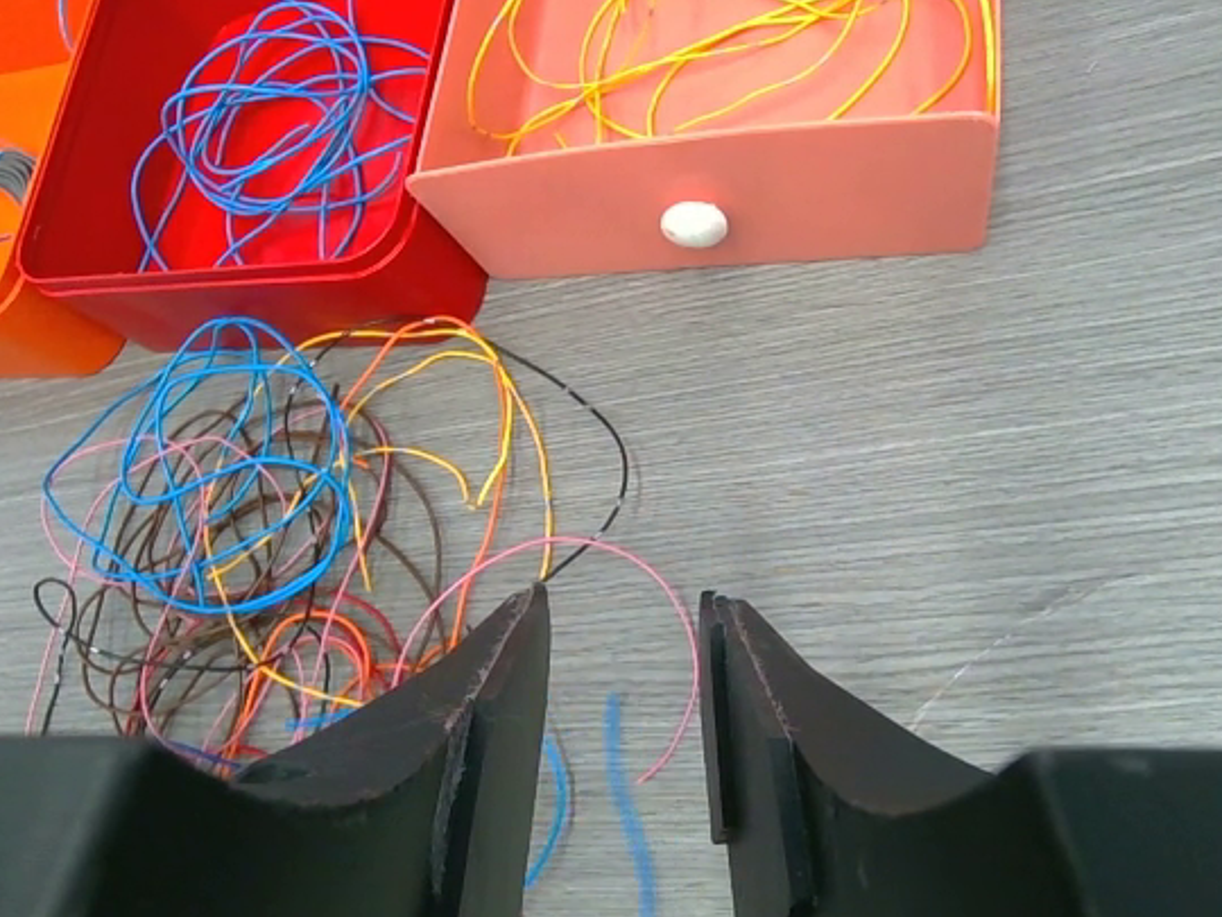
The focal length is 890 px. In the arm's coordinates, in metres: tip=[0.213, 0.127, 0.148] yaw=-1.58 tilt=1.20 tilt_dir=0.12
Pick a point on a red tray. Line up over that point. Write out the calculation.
Red tray: at (408, 270)
Where the gripper would land: (779, 702)
Offset right in the image ≈ -0.114 m
Offset up in the image ≈ 0.147 m
Image right, in the arm's axes = (cos(yaw), sin(yaw)) = (cos(-1.58), sin(-1.58)) = (-0.009, -1.000)
Image up, in the arm's axes = (-sin(yaw), cos(yaw)) = (1.000, -0.009)
Move = offset right × image right + offset up × image up = -0.114 × (-0.009, -1.000) + 0.147 × (1.000, -0.009) = (0.148, 0.113) m
Target = tip + move = (0.213, 0.127) + (0.148, 0.113) = (0.361, 0.240) m
Length of the move = √(0.148² + 0.113²) = 0.186 m
Lined up to begin with (within 0.02 m)? 0.186 ≥ 0.02, so no
